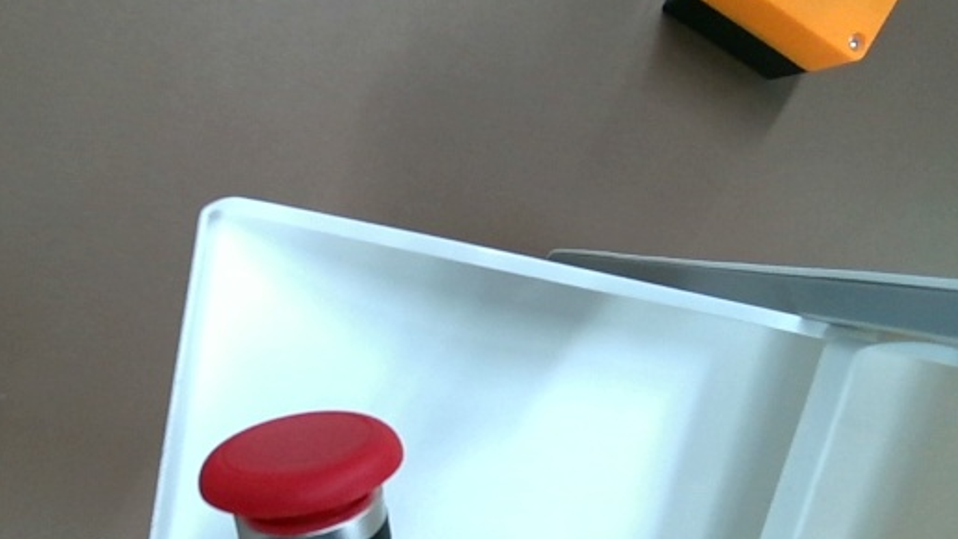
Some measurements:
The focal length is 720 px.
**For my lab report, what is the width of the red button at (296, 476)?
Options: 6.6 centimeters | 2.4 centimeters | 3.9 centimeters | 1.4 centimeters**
3.9 centimeters

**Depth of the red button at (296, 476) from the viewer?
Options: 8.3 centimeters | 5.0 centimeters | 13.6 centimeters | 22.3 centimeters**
13.6 centimeters

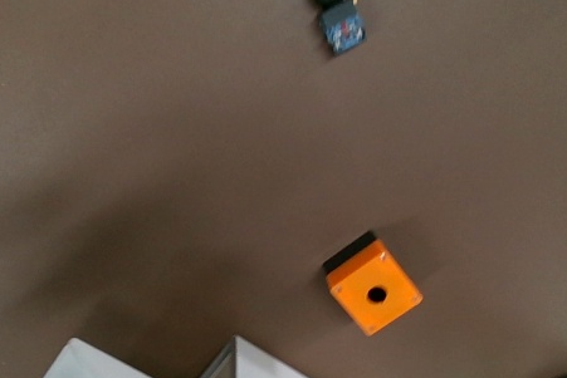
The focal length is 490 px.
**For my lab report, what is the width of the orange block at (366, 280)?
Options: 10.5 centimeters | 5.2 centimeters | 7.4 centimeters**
7.4 centimeters

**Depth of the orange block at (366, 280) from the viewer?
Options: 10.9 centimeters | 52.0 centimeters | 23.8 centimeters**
52.0 centimeters

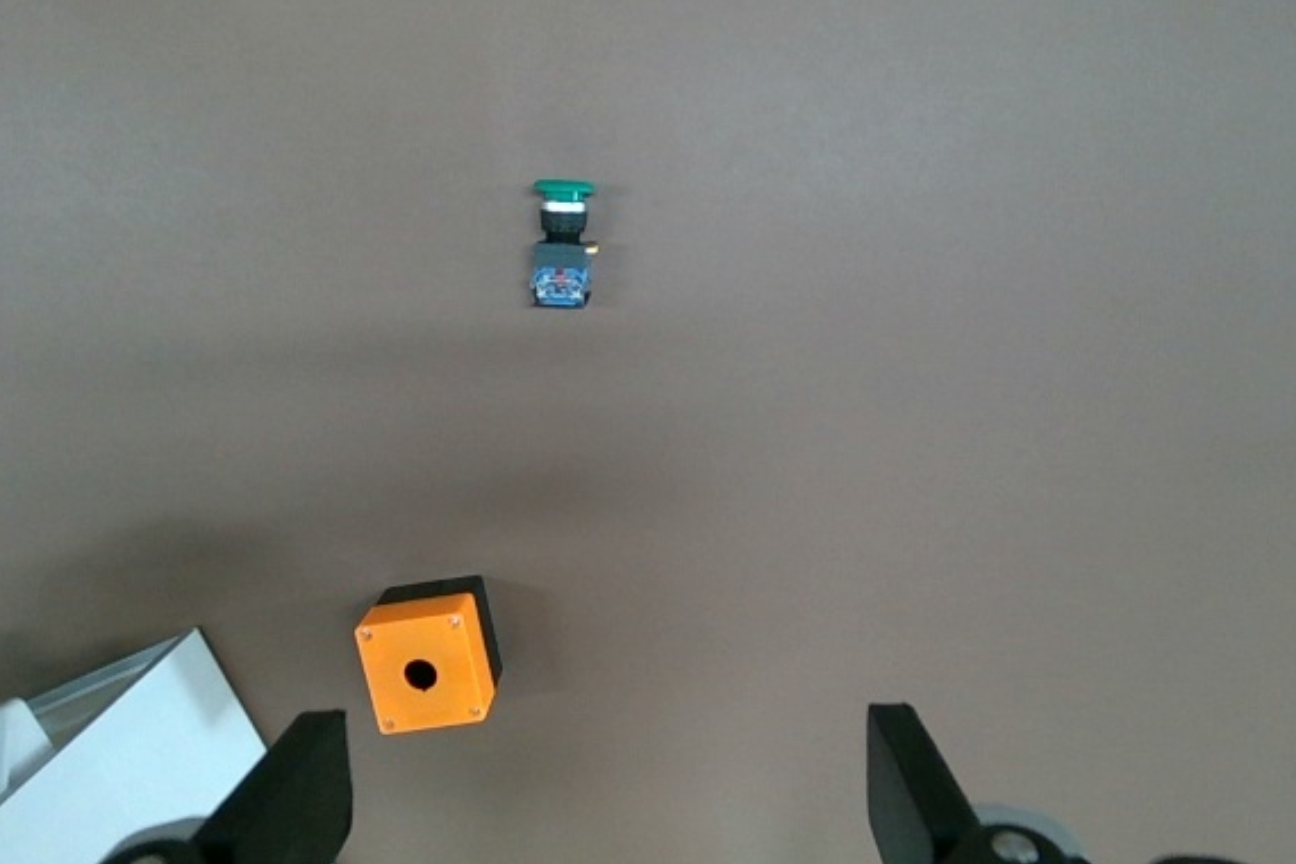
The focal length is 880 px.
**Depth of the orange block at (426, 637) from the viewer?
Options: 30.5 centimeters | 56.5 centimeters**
56.5 centimeters

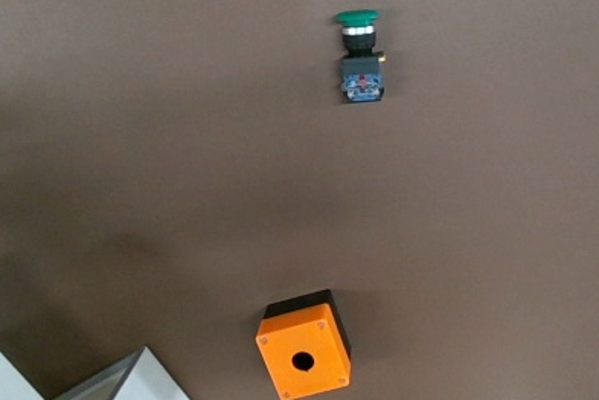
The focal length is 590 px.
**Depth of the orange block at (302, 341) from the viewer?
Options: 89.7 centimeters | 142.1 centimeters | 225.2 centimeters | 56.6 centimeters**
56.6 centimeters

